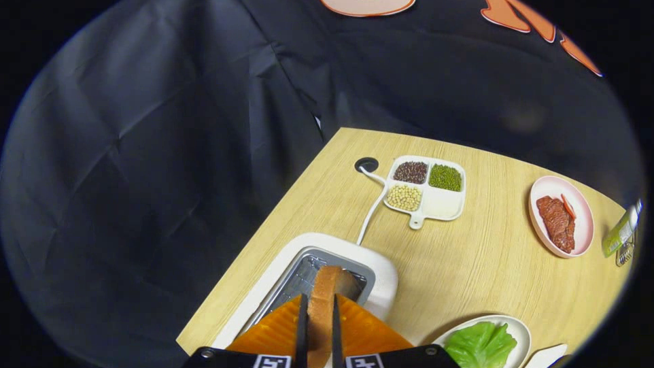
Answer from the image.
**Question:** Along the viewing direction, how far away is the white toaster near [382, 273], in centimeters? Return JSON.
**Answer:** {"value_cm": 16.9}

**Question:** From where this photo was taken, how far away is the desk near [477, 260], in centimeters? Return JSON.
**Answer:** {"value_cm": 28.2}

**Question:** Estimate how far from the lens the point at [393, 219] is. Report lengths in centimeters. Return JSON.
**Answer:** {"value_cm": 38.7}

**Question:** Estimate depth: the point at [211, 279]. Report lengths in centimeters. Return JSON.
**Answer:** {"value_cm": 72.6}

**Question:** How much farther away does the point at [389, 126] sit than the point at [289, 215], in centimeters? Return JSON.
**Answer:** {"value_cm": 30.2}

**Question:** Guess how far the point at [321, 324] is from the lens. Report lengths in centimeters. Return JSON.
**Answer:** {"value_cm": 9.9}

**Question:** Estimate the distance from the camera to the point at [200, 285]. Report lengths in centimeters. Return JSON.
**Answer:** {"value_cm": 68.4}

